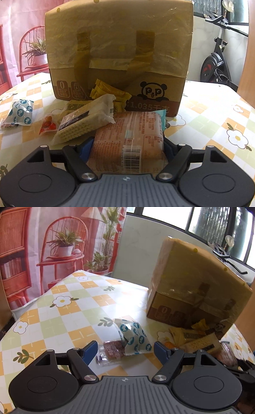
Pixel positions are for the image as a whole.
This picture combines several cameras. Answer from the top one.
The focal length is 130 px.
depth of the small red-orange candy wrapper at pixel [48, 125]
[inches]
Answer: Around 8.5 inches.
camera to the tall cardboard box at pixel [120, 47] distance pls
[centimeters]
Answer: Around 20.7 centimeters.
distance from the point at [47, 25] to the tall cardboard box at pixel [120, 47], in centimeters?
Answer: Around 18.3 centimeters.
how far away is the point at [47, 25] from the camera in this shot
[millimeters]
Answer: Around 212 millimeters.
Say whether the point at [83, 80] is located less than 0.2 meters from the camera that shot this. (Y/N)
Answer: N.
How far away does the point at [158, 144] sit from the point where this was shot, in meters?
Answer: Around 0.110 meters.
